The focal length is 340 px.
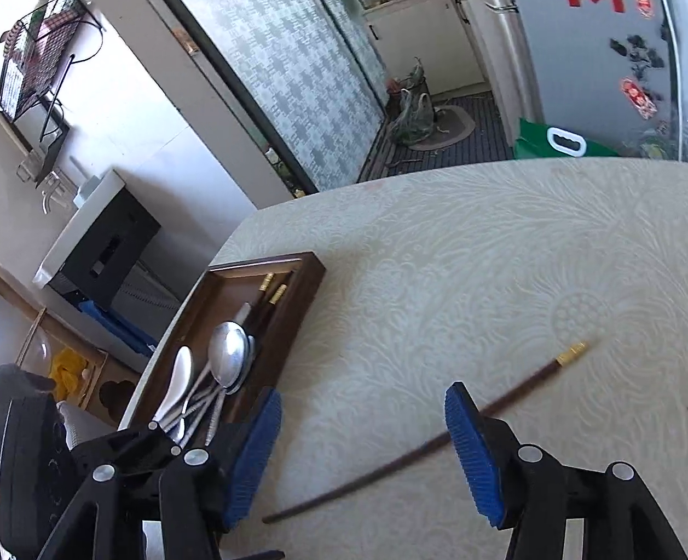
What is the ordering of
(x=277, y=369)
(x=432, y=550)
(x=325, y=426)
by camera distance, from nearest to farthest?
1. (x=432, y=550)
2. (x=325, y=426)
3. (x=277, y=369)

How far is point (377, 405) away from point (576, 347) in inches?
5.47

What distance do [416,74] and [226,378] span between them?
175.3cm

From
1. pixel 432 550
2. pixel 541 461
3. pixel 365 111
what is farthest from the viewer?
pixel 365 111

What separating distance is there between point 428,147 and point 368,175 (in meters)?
0.386

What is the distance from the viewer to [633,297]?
16.5 centimetres

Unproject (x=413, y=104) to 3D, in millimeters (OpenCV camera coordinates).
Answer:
(338, -892, 1517)

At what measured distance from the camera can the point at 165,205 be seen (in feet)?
2.887

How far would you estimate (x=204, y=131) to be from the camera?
664 mm

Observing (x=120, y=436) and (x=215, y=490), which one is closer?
(x=215, y=490)

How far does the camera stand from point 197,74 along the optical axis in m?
0.637

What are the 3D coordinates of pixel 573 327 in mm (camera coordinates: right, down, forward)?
(148, 29, 179)

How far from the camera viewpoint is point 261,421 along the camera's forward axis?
9.6cm

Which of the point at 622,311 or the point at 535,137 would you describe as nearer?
the point at 622,311

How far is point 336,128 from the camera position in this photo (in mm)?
1239

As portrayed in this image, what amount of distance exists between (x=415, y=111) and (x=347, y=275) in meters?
1.513

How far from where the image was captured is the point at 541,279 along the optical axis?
0.214m

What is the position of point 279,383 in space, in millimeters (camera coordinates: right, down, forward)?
(-56, 87, 273)

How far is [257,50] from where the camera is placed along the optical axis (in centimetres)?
87.0

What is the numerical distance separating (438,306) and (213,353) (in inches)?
7.76

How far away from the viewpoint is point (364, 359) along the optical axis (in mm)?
248

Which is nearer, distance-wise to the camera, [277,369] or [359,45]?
[277,369]

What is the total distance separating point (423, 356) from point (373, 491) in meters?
0.098
